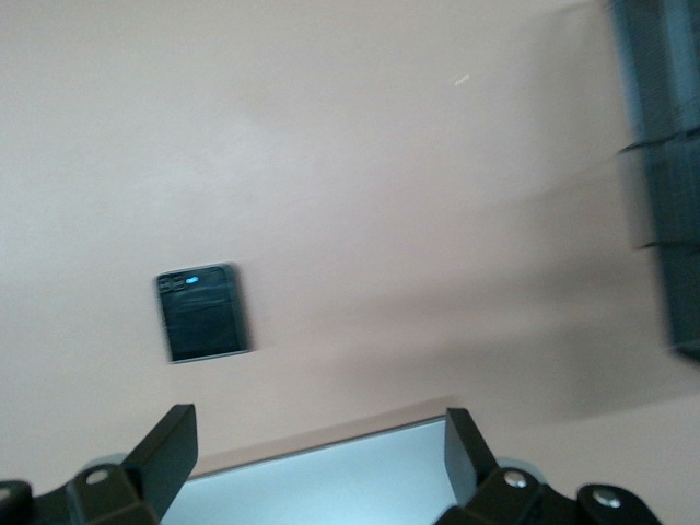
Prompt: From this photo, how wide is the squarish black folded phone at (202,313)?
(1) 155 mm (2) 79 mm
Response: (2)

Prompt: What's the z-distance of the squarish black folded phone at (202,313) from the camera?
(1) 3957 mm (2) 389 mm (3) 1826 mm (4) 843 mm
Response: (2)

